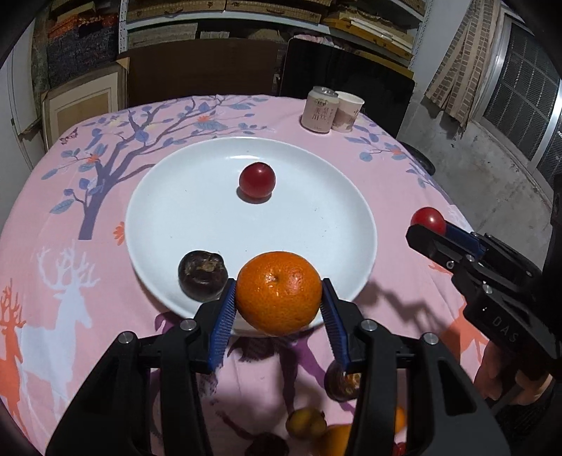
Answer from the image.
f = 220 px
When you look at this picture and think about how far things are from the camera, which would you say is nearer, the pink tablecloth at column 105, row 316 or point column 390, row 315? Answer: Looks like the pink tablecloth at column 105, row 316.
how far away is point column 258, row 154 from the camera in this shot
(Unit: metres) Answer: It's about 0.288 m away.
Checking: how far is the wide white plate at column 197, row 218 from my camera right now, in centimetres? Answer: The depth is 21.7 cm.
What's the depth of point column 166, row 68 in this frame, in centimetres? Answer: Close to 77.8 cm.
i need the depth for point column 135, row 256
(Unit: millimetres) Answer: About 144 mm from the camera.
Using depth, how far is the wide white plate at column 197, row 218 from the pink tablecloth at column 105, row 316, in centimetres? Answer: About 13.9 cm.
